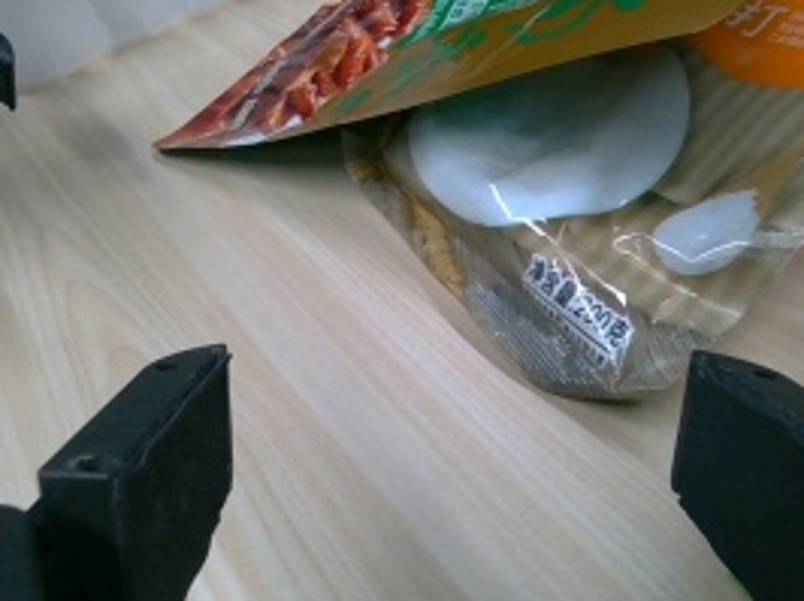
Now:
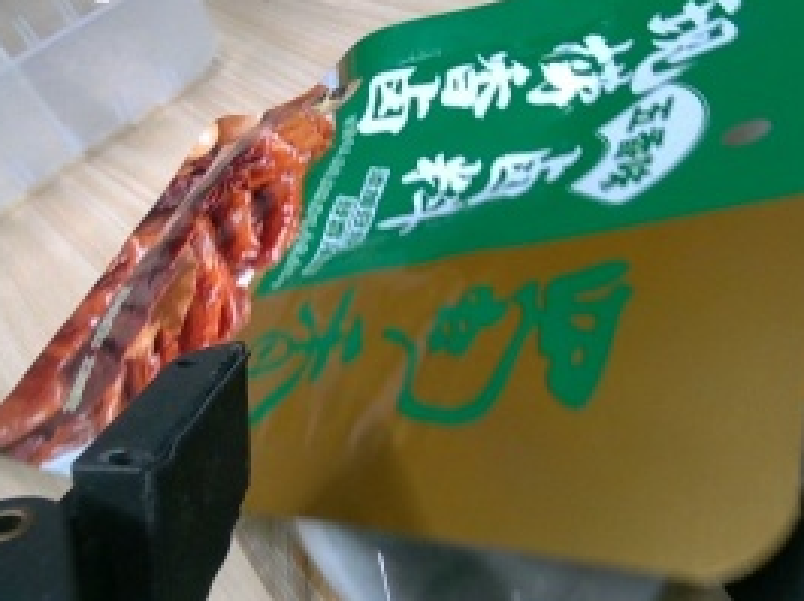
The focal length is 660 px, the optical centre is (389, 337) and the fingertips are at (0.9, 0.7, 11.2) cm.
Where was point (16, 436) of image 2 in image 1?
[192, 141]
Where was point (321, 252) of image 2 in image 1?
[445, 25]
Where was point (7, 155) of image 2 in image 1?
out of view
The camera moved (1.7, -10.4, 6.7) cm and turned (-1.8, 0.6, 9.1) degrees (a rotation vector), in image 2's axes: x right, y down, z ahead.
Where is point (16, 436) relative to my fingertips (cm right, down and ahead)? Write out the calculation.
In image 1: (192, 141)
Lens distortion: small
With the camera's turn undone = (192, 141) rotated by (1.8, -0.6, -9.1) degrees = (152, 152)
Disparity in y = 152 - 436 = -284 px
Pixels from centre = 152 - 337 = -185 px
Depth = (focal length * move down - pixels from centre * move ahead) / disparity = (660 * (-10.4) - (-185) * 6.7) / (-284) = (-6864 - (-1239.5)) / (-284) = -5624.5 / (-284) = 19.8 cm
Right of the camera = (x - centre x) * depth / focal length = (16 - 389) * 19.8 / 660 = -11.2 cm
Down from the camera = (y - centre y) * depth / focal length = (436 - 337) * 19.8 / 660 = 3.0 cm
Offset = (right, down, depth) - fingertips = (-11.2, 3.0, 19.8) - (0.9, 0.7, 11.2) = (-12.1, 2.3, 8.6) cm
Between the fingers? no
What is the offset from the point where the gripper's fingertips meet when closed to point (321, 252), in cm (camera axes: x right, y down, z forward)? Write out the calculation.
In image 1: (445, 25)
Lens distortion: small
With the camera's turn undone = (445, 25) rotated by (1.8, -0.6, -9.1) degrees = (386, -5)
Disparity in y = -5 - 252 = -257 px
Pixels from centre = -5 - 337 = -342 px
Depth = (focal length * move down - pixels from centre * move ahead) / disparity = (660 * (-10.4) - (-342) * 6.7) / (-257) = (-6864 - (-2291.4)) / (-257) = -4572.6 / (-257) = 17.8 cm
Right of the camera = (x - centre x) * depth / focal length = (321 - 389) * 17.8 / 660 = -1.8 cm
Down from the camera = (y - centre y) * depth / focal length = (252 - 337) * 17.8 / 660 = -2.3 cm
Offset = (right, down, depth) - fingertips = (-1.8, -2.3, 17.8) - (0.9, 0.7, 11.2) = (-2.7, -3.0, 6.6) cm
Between the fingers? no
